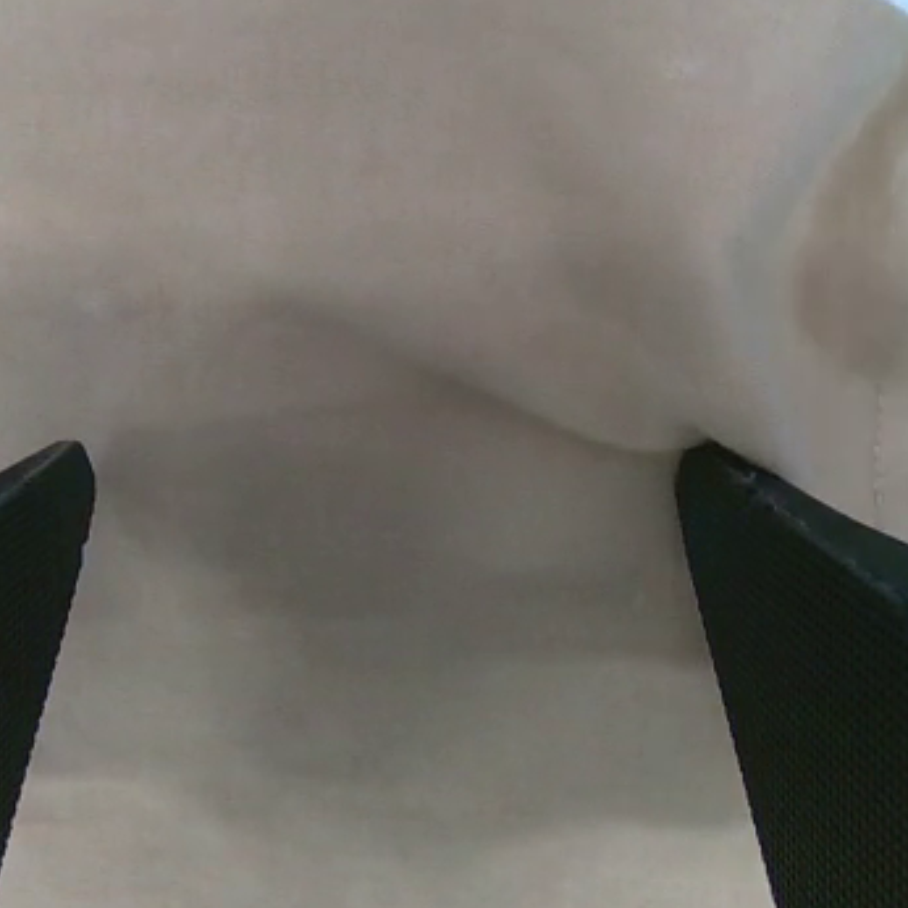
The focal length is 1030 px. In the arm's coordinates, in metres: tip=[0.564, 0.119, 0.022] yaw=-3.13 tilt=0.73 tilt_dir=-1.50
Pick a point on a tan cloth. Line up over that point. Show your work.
Tan cloth: pixel (381, 247)
Where the gripper would land: (382, 464)
Gap right in the image ≈ 0.000 m
Gap up in the image ≈ 0.031 m
Image right, in the arm's axes = (cos(yaw), sin(yaw)) = (cos(-3.13), sin(-3.13)) = (-1.000, -0.012)
Image up, in the arm's axes = (-sin(yaw), cos(yaw)) = (0.012, -1.000)
Move = gap right × image right + gap up × image up = 0.000 × (-1.000, -0.012) + 0.031 × (0.012, -1.000) = (0.000, -0.031) m
New position = tip + move = (0.564, 0.119) + (0.000, -0.031) = (0.564, 0.088) m
Distance to move = √(0.000² + (-0.031)²) = 0.031 m
Lined up before moving (within 0.02 m)? 0.031 ≥ 0.02, so no
